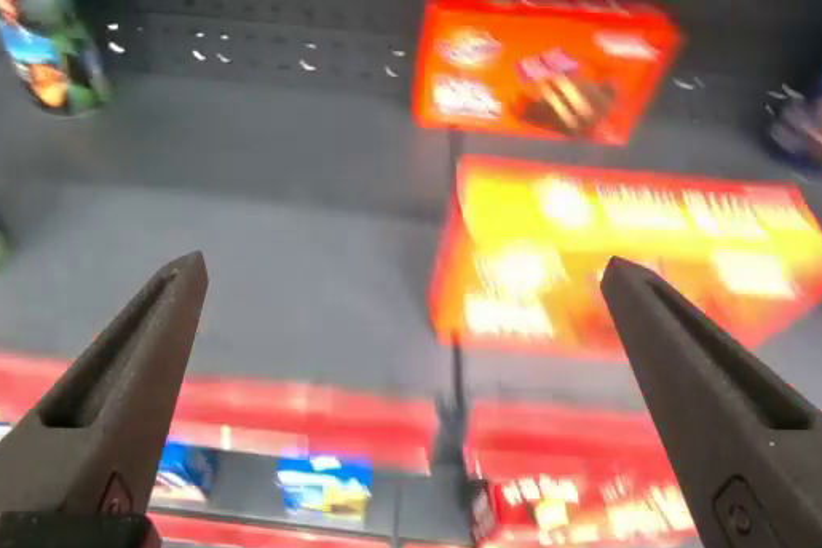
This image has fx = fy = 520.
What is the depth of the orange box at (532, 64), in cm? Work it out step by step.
Real size ≈ 18.8 cm
Opposite edges: (420, 53), (661, 77)
Size in pixels = √((661 − 420)² + (77 − 53)²) = 242 px
Distance = focal length × real size / size in pixels = 520 × 18.8 / 242 = 40.4 cm
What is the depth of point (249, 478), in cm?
64.9
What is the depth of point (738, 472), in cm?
7.7
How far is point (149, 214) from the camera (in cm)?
36.7
